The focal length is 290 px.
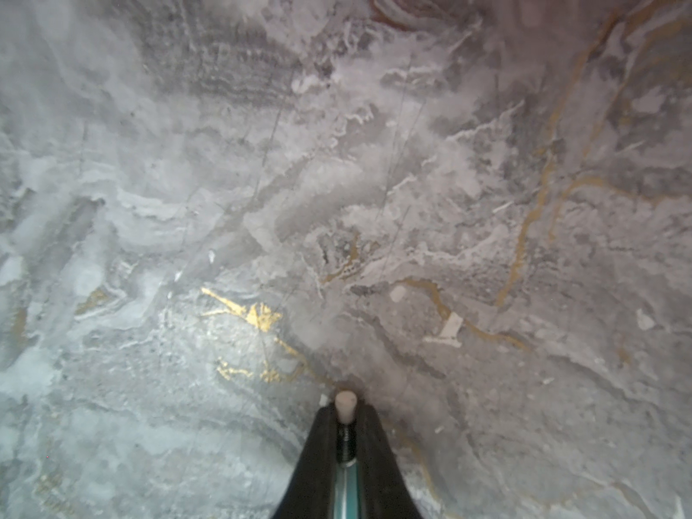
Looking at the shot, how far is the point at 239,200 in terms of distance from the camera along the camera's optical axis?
8.9cm

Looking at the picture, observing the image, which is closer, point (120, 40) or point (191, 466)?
point (120, 40)

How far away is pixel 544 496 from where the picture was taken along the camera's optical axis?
0.10 m

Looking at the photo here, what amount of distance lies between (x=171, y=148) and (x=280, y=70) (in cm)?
3.9

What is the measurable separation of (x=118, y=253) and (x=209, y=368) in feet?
0.15

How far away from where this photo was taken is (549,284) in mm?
89

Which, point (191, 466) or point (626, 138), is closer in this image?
point (626, 138)

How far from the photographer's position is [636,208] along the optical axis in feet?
0.28

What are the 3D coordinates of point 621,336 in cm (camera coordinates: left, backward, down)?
(-8.7, -9.1, 2.3)

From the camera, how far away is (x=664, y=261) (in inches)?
3.44

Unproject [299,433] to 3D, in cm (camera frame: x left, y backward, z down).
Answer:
(1.6, -10.0, 5.5)

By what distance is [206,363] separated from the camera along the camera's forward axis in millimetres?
97

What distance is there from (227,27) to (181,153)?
0.04 m

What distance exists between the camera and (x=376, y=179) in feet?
0.28

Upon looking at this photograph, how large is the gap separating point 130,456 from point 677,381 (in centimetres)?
18.5

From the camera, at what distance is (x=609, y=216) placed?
8.6 centimetres
